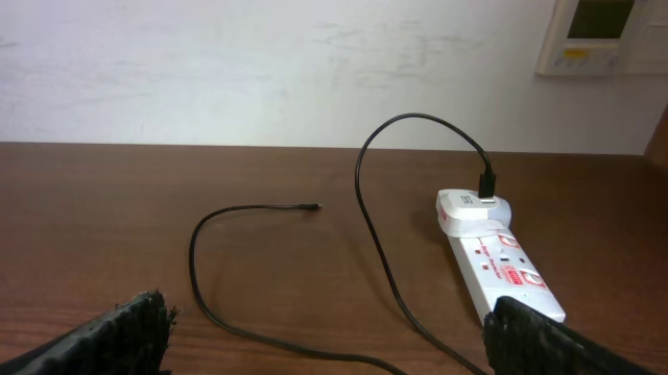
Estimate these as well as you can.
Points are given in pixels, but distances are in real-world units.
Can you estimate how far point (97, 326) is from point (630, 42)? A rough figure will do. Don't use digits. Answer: seventy-three centimetres
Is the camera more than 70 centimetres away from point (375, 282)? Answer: no
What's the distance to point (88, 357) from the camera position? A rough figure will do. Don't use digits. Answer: seven centimetres
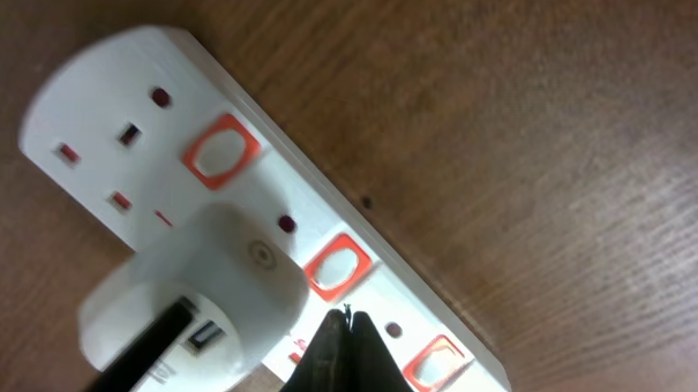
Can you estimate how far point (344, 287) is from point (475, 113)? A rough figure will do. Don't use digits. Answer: eight centimetres
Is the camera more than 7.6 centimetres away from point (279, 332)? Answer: yes
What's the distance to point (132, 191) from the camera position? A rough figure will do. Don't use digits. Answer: thirteen centimetres
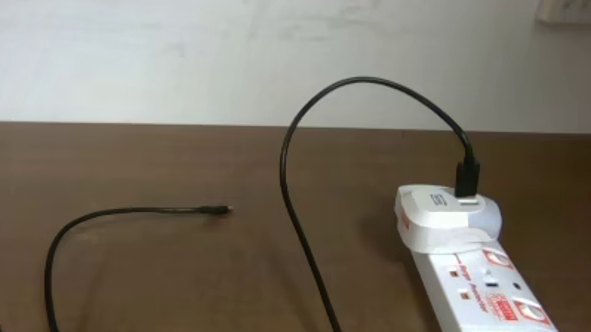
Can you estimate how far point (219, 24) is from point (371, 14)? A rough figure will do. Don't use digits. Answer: eighteen centimetres
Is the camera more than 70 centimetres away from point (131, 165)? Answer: no
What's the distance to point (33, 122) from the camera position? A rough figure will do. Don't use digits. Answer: sixty centimetres
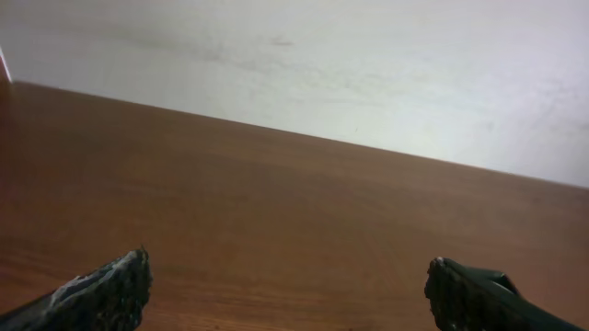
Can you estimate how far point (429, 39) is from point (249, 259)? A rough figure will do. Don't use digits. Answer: forty-nine centimetres
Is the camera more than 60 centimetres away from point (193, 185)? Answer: no
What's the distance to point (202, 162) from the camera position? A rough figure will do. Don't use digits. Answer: forty-six centimetres
